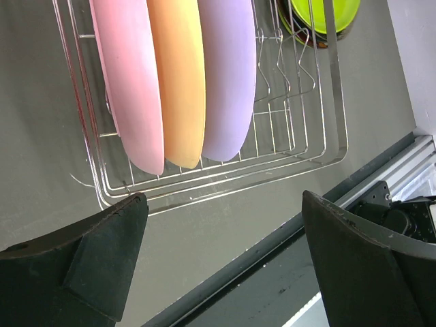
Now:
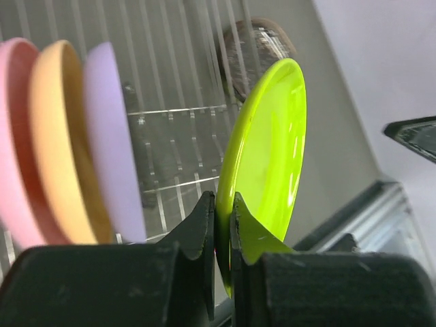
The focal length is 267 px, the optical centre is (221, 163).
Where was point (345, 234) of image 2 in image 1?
[379, 181]
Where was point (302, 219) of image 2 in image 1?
[342, 164]
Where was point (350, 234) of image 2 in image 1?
[384, 181]
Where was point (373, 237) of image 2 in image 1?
[403, 186]
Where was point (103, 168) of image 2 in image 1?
[224, 63]
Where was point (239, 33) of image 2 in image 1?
out of view
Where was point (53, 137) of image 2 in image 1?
[186, 18]
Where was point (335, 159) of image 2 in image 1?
[376, 107]
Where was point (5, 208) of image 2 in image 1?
[138, 93]
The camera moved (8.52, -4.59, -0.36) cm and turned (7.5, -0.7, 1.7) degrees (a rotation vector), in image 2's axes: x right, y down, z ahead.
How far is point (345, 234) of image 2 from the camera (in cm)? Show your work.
Same point in image 1: (379, 181)
Lens distortion: small
Corrected for the turn = (379, 181) rotated by (-7.5, 0.7, -1.7) degrees = (387, 212)
Shift in x = 387 - 345 = 42 px
Pixels from centre = 387 - 221 = 166 px
Depth = (focal length × move right - pixels from centre × move ahead) / shift = (267 × 8.52 - 166 × (-0.36)) / 42 = (2274.84 - (-59.76)) / 42 = 2334.6 / 42 = 55.6 cm
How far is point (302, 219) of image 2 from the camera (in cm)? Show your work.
Same point in image 1: (342, 164)
Lens distortion: small
Corrected for the turn = (342, 164) rotated by (-7.5, 0.7, -1.7) degrees = (347, 196)
Shift in x = 347 - 302 = 45 px
Pixels from centre = 347 - 221 = 126 px
Depth = (focal length × move right - pixels from centre × move ahead) / shift = (267 × 8.52 - 126 × (-0.36)) / 45 = (2274.84 - (-45.36)) / 45 = 2320.2 / 45 = 51.6 cm
